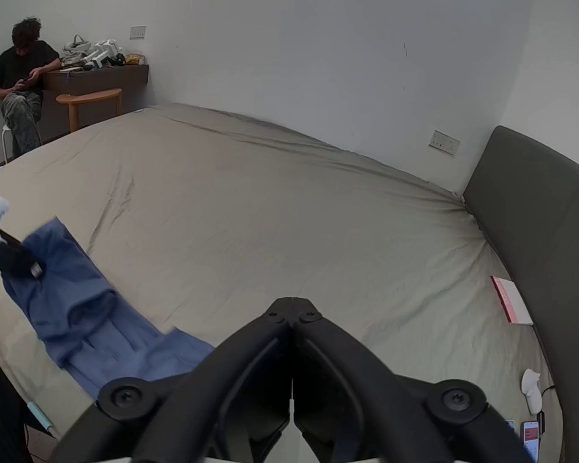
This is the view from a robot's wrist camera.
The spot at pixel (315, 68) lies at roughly 104 cm from the camera.
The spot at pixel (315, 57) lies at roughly 101 cm from the camera.
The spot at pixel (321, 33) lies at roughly 92 cm from the camera.
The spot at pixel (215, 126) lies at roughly 109 cm from the camera.
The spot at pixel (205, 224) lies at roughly 56 cm from the camera.
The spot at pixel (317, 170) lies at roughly 95 cm from the camera.
